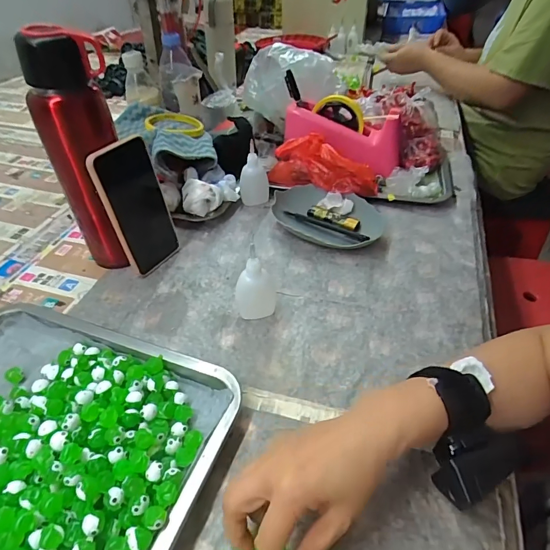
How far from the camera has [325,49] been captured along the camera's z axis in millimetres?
1180

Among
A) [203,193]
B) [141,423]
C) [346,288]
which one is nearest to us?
[141,423]

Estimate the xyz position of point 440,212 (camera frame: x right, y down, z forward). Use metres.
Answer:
(0.247, -0.093, 0.583)

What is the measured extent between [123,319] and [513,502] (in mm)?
414

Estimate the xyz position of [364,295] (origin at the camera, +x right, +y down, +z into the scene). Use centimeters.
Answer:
(10.7, 2.5, 46.8)

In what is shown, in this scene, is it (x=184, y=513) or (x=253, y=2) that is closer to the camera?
(x=184, y=513)

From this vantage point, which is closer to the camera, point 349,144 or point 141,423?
point 141,423

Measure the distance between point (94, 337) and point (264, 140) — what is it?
0.40 metres

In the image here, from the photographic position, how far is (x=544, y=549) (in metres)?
0.34

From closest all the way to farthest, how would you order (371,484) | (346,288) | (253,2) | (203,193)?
(371,484) → (346,288) → (203,193) → (253,2)

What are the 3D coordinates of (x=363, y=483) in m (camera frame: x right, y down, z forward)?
(0.058, 0.136, 0.254)

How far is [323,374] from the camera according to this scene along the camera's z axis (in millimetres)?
391

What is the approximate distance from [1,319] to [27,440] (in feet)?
0.61

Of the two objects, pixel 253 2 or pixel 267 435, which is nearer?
pixel 267 435

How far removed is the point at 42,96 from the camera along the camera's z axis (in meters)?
0.39

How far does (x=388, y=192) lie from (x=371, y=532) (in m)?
0.45

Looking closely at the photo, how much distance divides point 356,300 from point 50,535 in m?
0.35

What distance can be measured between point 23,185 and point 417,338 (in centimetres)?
69.2

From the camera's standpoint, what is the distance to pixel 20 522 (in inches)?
10.69

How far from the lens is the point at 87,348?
40.8 cm

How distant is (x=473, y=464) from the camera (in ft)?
0.93

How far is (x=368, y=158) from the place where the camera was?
65.7 centimetres

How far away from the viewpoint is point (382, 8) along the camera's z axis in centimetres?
163.1
